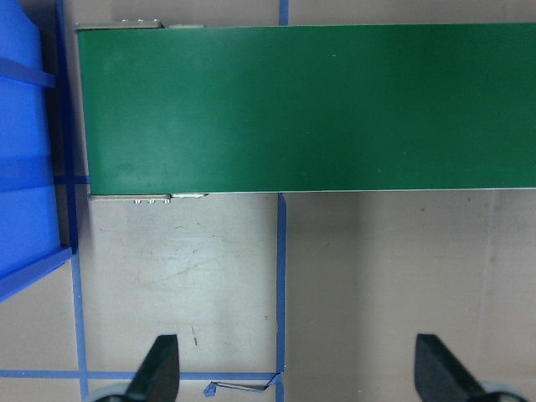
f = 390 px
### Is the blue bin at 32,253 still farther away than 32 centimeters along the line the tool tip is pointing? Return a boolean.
false

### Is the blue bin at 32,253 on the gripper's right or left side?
I'm going with left.

